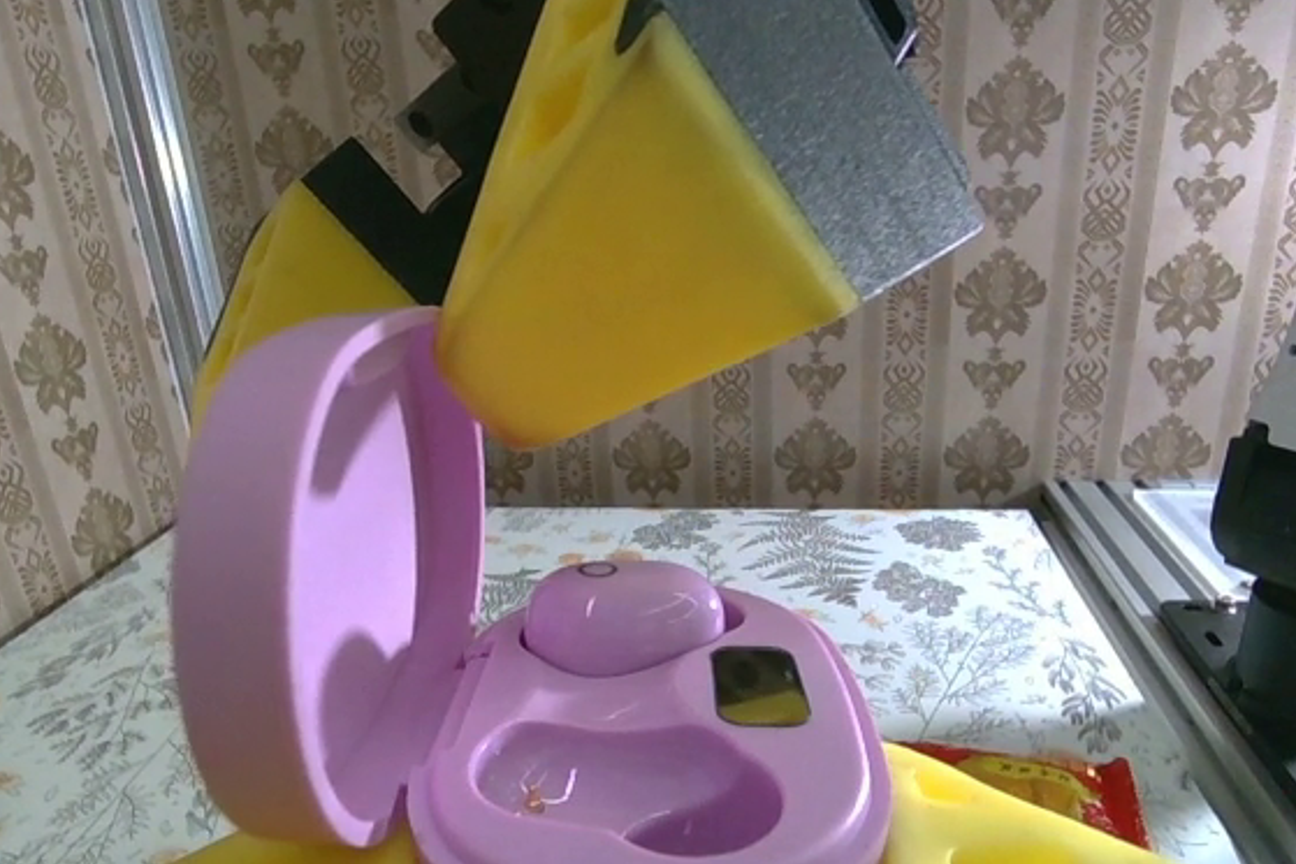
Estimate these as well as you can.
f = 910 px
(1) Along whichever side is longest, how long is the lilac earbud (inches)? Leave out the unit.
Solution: 0.8
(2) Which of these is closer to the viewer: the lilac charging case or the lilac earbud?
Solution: lilac charging case
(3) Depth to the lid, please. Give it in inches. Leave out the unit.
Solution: 2.8
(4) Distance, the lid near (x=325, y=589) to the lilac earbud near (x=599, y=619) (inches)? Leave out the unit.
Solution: 1.1
